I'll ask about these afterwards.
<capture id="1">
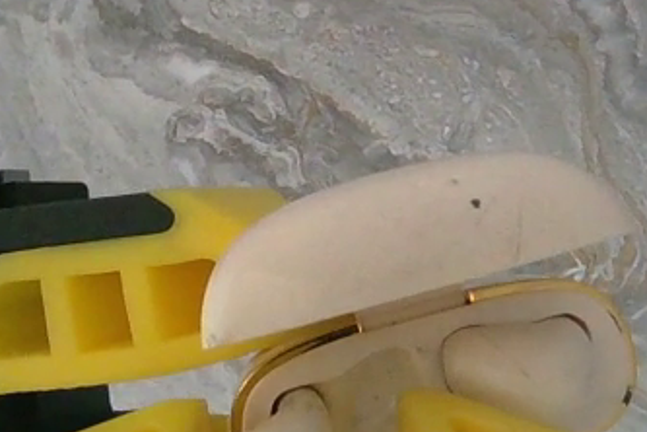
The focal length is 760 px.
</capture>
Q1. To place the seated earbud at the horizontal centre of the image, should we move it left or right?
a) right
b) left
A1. b

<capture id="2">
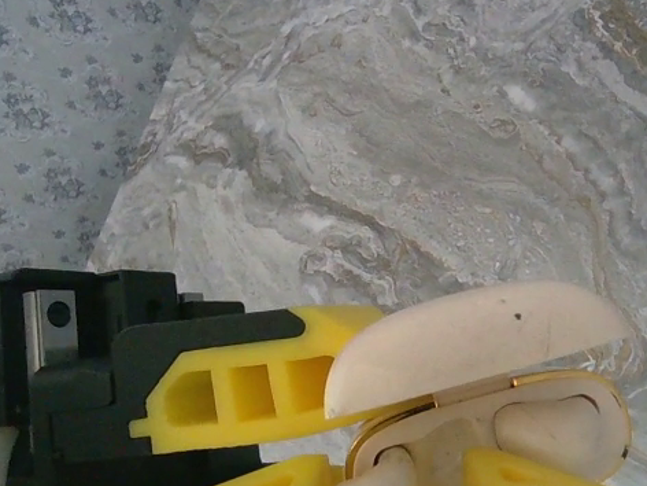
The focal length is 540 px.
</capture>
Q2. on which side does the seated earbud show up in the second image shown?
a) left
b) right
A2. b

